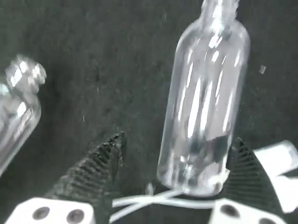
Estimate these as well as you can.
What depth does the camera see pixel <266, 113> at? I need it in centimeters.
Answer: 14.8 cm.
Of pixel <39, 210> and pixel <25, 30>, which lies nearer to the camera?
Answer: Pixel <39, 210>.
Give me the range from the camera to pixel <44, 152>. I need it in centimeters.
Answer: 15.6 cm.
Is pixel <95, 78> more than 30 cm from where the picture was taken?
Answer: Nope.
